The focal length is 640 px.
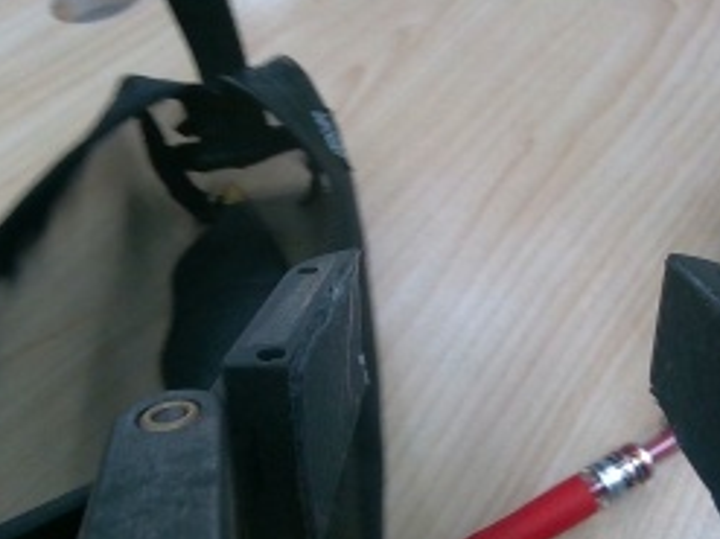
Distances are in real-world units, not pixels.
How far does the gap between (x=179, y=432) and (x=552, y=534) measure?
12.9cm

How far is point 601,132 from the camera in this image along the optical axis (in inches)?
10.14

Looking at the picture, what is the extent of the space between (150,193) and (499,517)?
16.5cm

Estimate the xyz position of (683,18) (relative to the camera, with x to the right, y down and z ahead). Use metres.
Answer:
(0.161, -0.125, 0.297)

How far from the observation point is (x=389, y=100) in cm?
28.9

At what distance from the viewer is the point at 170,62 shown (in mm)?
330

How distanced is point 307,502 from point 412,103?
234mm

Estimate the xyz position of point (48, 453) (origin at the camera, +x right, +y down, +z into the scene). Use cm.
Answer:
(-9.5, 5.7, 20.9)

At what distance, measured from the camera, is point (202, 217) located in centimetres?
25.6

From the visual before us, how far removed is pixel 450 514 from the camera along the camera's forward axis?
176mm

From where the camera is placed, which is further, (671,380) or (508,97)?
(508,97)

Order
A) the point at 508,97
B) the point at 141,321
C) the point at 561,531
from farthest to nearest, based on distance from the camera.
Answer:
the point at 508,97 → the point at 141,321 → the point at 561,531

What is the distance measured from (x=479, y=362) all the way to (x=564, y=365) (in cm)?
2.7

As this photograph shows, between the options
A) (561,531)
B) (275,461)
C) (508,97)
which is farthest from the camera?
(508,97)

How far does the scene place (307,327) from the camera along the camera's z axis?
0.082 m

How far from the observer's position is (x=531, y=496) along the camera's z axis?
6.86 inches

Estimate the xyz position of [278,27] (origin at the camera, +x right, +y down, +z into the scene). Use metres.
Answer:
(-0.040, -0.124, 0.335)

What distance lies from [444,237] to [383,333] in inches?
1.81

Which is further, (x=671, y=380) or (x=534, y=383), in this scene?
(x=534, y=383)

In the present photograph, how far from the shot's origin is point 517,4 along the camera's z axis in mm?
322

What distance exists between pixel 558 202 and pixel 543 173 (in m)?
0.016

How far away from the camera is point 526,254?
0.225 m

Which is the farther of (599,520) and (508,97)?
(508,97)
